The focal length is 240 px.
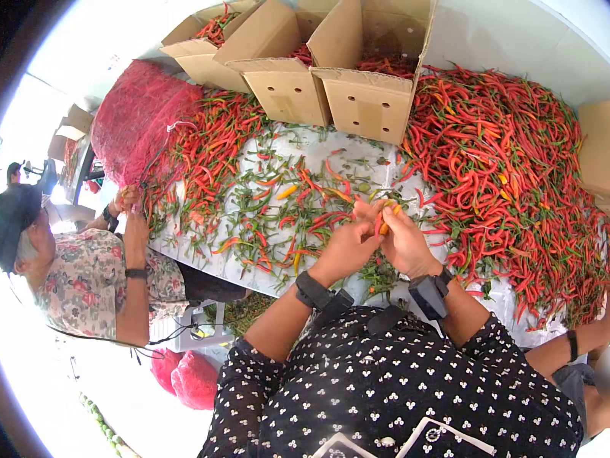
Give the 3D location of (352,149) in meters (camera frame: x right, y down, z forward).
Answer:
(0.102, -0.177, 0.495)

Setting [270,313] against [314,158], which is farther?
[314,158]

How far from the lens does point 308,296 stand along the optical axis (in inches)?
12.53

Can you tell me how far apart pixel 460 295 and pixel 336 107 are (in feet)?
1.29

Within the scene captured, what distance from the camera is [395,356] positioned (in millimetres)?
201

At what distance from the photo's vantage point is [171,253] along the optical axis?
1.891 ft

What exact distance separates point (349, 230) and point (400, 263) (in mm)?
94

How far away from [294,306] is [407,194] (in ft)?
1.07

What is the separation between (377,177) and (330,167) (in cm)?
10.2

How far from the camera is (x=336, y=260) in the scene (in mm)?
327

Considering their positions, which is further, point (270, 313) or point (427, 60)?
point (427, 60)

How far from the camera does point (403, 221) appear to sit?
33.2 centimetres

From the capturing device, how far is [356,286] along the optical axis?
1.455ft

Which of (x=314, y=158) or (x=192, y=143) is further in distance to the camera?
(x=192, y=143)

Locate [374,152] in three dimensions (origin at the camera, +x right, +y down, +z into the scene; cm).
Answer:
(14.7, -16.9, 47.9)

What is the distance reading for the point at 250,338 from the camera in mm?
304

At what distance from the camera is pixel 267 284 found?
1.614 feet

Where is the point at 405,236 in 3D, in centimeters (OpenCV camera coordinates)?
(14.3, 1.0, 31.6)

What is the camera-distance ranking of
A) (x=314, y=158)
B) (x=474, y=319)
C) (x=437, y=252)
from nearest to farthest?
1. (x=474, y=319)
2. (x=437, y=252)
3. (x=314, y=158)

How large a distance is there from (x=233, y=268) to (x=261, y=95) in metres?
0.39

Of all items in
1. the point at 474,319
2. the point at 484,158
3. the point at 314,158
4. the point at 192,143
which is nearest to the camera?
the point at 474,319

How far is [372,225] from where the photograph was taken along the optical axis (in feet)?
1.20

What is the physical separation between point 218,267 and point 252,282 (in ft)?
0.32
